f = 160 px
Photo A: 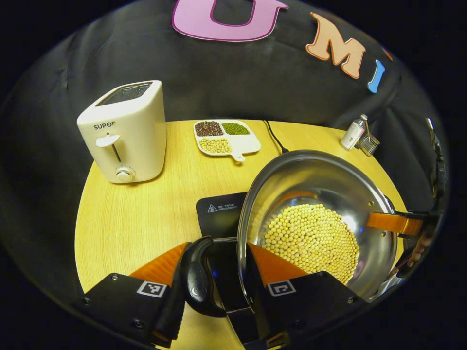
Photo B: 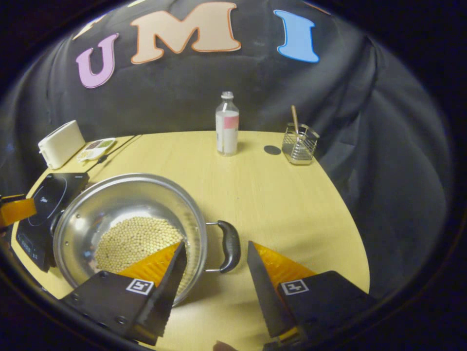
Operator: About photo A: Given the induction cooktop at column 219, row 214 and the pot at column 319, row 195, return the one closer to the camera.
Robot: The induction cooktop
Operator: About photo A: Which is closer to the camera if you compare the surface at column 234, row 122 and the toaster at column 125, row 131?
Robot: The toaster at column 125, row 131
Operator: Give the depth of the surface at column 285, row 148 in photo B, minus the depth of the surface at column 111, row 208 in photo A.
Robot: 25.9 centimeters
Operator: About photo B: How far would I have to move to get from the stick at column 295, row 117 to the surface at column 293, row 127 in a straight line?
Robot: About 3.9 centimeters
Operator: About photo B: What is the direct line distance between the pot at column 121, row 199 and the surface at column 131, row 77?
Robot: About 49.3 centimeters
